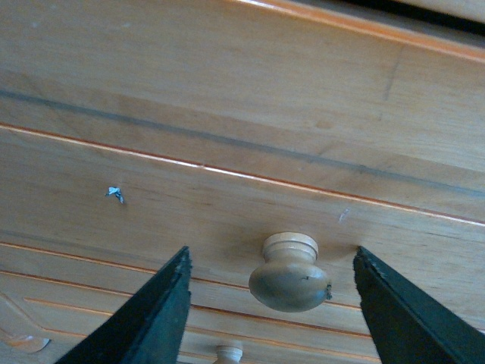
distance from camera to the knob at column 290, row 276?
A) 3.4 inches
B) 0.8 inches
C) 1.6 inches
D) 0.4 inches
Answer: A
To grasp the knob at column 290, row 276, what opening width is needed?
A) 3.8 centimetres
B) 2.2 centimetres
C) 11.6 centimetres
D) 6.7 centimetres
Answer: B
